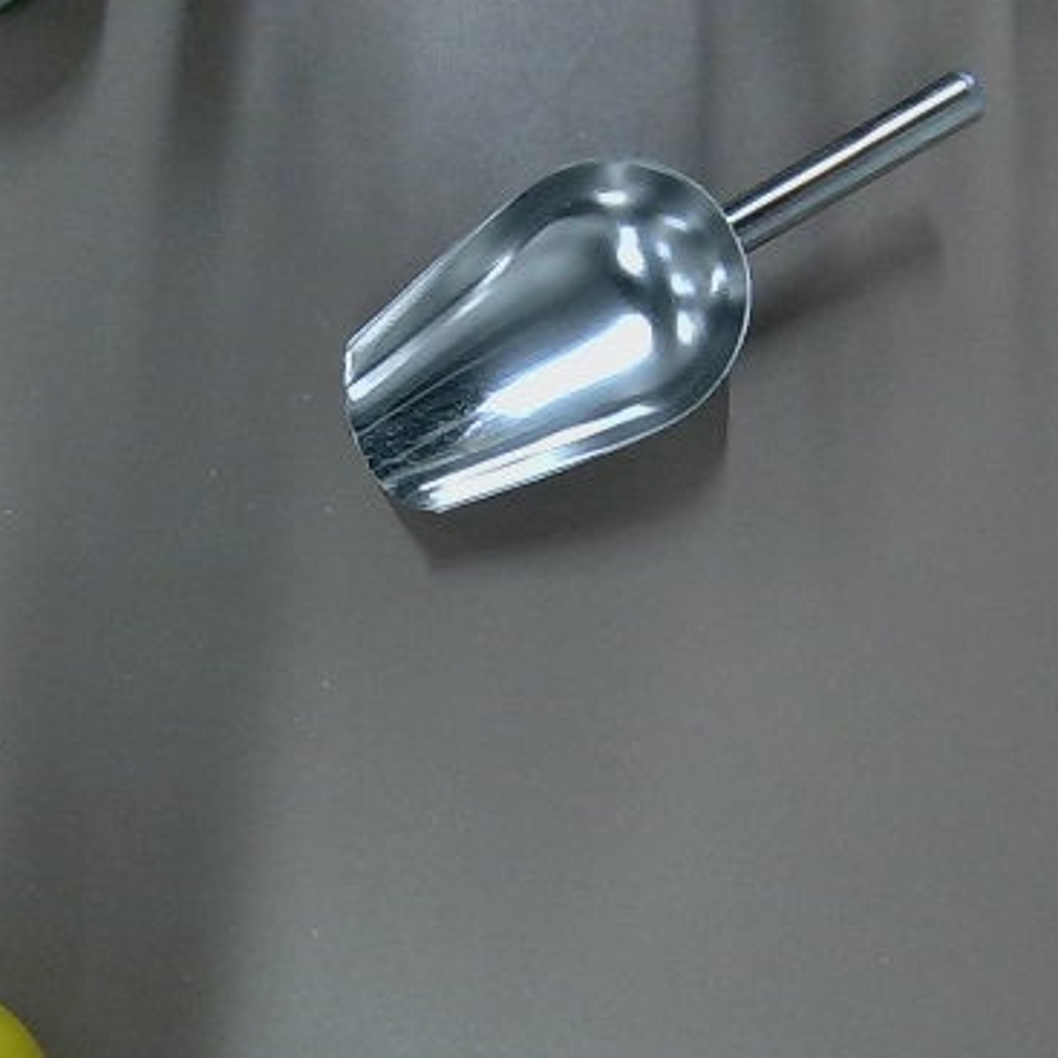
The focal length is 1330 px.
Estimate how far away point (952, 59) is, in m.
0.51
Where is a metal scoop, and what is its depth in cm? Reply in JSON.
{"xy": [583, 321], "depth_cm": 46.1}
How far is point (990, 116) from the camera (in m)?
0.50
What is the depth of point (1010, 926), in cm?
46.6
